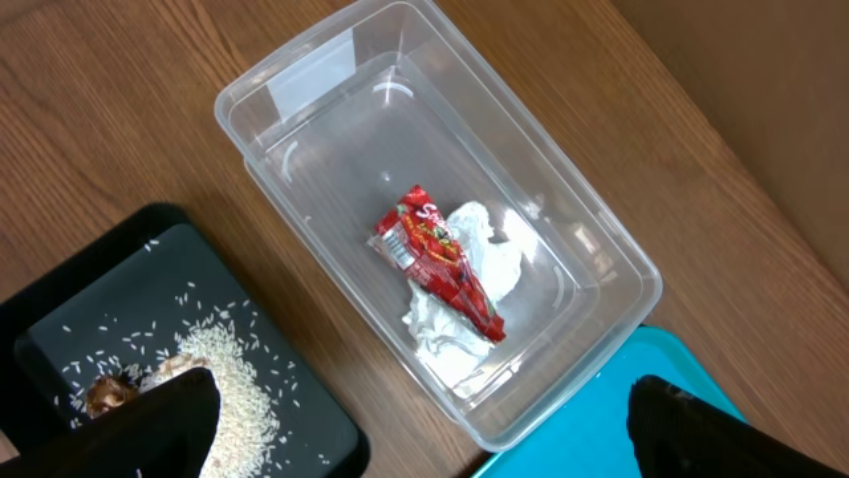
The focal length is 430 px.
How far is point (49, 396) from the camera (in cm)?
33.8
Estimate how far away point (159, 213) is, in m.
0.36
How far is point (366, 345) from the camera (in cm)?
38.5
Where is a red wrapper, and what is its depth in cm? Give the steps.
Location: (419, 244)
Endpoints: (391, 210), (503, 321)
Size in pixels = sqrt((503 - 391)^2 + (321 - 210)^2) = 158 px
Real size: about 12.4 cm
Depth = focal length * real size / size in pixels = 430 * 12.4 / 158 = 33.7 cm
